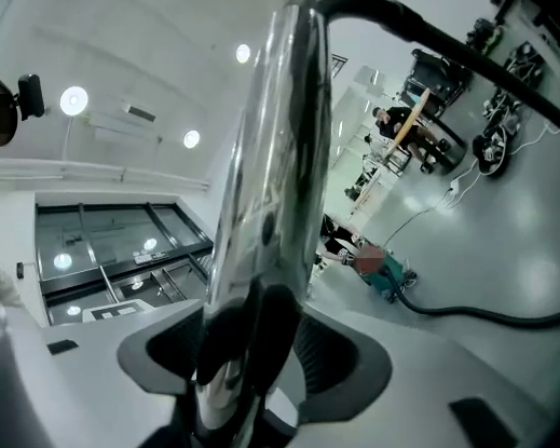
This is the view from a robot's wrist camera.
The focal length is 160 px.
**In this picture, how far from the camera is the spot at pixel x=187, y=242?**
Roughly 365.5 cm

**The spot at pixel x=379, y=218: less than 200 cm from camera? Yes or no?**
No

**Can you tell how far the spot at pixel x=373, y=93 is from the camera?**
Roughly 321.3 cm

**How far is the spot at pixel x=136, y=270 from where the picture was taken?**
Roughly 197.5 cm

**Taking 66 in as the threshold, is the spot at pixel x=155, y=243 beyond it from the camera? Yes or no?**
Yes

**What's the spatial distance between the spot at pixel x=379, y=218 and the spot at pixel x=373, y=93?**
Roughly 308.5 cm

